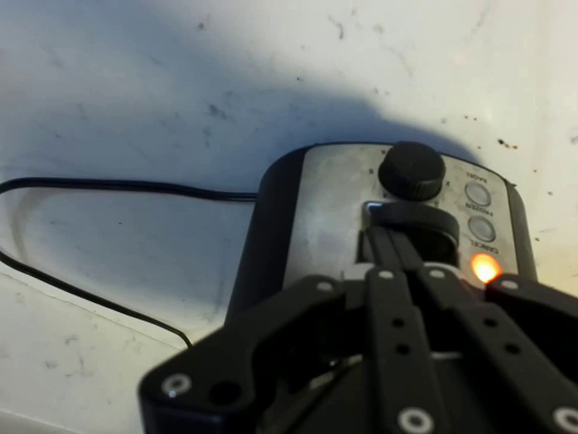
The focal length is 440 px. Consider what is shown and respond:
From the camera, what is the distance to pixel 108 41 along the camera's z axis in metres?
0.216

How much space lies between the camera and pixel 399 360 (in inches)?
3.27

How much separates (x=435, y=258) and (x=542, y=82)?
91 mm

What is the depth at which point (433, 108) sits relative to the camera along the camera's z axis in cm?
20.9

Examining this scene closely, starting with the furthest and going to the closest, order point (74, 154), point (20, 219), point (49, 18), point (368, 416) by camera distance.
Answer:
1. point (20, 219)
2. point (74, 154)
3. point (49, 18)
4. point (368, 416)

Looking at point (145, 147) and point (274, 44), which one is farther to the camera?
point (145, 147)

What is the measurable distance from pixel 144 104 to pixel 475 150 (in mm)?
176

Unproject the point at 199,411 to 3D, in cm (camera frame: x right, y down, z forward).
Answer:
(-1.7, 3.7, 8.4)

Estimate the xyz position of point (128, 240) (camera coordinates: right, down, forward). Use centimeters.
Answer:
(-12.5, 1.9, 35.1)

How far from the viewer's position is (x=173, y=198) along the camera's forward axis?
0.982 feet

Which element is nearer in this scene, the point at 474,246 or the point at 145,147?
the point at 474,246

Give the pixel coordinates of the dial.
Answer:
(412, 170)

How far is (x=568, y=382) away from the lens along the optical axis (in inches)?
2.94

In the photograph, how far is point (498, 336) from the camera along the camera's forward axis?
90 mm

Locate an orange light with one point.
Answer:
(486,268)

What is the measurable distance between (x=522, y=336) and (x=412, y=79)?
0.140 meters

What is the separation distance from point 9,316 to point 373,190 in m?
0.393

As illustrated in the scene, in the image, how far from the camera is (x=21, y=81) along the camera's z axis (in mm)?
245

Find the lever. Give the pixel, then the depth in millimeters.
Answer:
(433, 218), 175 millimeters

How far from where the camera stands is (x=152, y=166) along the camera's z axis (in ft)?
0.911
